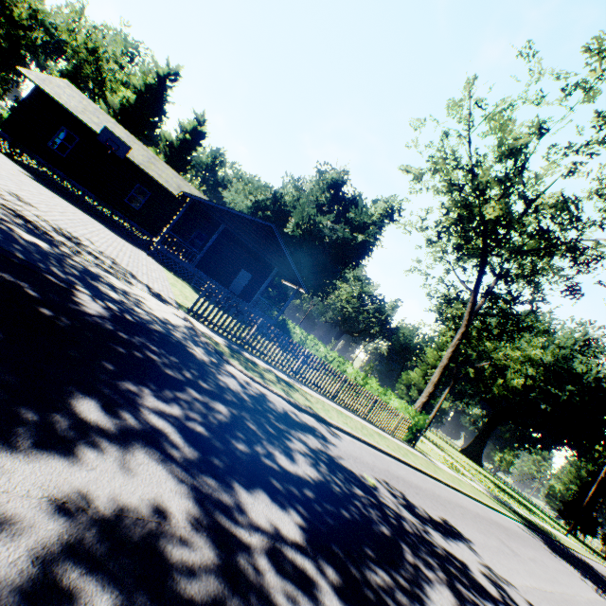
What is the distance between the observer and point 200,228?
2445 cm

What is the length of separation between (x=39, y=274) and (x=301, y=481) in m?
5.36

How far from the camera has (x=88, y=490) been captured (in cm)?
213

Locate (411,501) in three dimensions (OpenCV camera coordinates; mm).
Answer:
(2582, 4723, 7215)

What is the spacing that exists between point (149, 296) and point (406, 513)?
27.4 feet

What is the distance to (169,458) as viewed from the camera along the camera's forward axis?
2988 mm

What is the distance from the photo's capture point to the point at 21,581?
4.84 feet

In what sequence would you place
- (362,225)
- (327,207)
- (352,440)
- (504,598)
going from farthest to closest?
(327,207)
(362,225)
(352,440)
(504,598)

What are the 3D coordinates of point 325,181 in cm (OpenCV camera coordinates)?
(313, -1714, 4269)

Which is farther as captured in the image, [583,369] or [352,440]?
[583,369]

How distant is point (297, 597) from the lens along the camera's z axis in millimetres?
2471

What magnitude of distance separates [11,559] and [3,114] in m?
46.9

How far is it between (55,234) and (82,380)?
7.38m

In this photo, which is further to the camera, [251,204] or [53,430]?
[251,204]

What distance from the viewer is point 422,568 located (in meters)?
4.39

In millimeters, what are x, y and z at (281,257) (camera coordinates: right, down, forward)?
(-1609, -3469, 22891)

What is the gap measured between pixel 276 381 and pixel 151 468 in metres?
6.59

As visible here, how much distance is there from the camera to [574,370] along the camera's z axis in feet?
190

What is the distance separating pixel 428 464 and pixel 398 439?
5.58ft

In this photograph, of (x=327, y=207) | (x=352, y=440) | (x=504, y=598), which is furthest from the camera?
(x=327, y=207)

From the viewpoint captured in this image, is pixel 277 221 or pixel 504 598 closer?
pixel 504 598

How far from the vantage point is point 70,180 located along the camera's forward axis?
20.0 m

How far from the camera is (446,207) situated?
2203 cm
